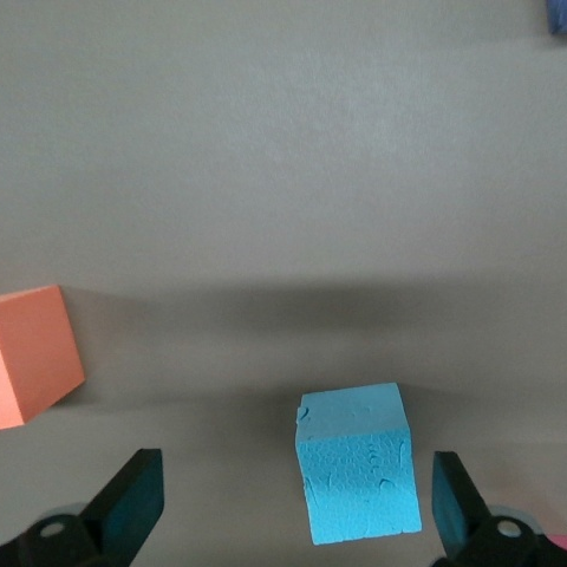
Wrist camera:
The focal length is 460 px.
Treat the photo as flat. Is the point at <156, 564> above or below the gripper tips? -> The point at <156, 564> appears below the gripper tips in the photo.
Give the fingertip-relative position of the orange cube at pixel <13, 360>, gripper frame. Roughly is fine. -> Approximately 147 millimeters left, 21 millimeters up and 64 millimeters forward.
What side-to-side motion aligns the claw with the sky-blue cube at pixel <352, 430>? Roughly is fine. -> Approximately 22 millimeters right.
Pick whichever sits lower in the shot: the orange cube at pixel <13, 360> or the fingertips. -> In the shot, the fingertips appear lower than the orange cube at pixel <13, 360>.
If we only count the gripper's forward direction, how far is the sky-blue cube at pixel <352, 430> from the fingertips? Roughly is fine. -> Around 66 millimeters forward.
